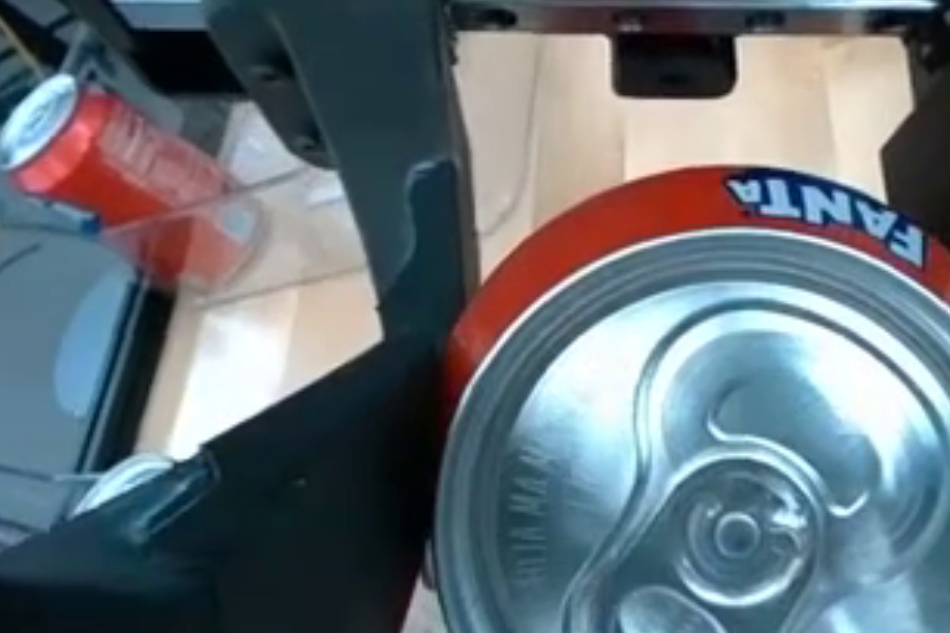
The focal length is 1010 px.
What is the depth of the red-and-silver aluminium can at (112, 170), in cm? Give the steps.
Actual size ≈ 13.2 cm
Edge pixels: (16, 106), (249, 260)
Size in the image = √((249 − 16)² + (260 − 106)²) = 279 px
Depth = focal length × actual size / size in the image = 1010 × 13.2 / 279 = 47.8 cm
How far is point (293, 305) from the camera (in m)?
0.508
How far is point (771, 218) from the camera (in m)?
0.086
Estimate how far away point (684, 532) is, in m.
0.081
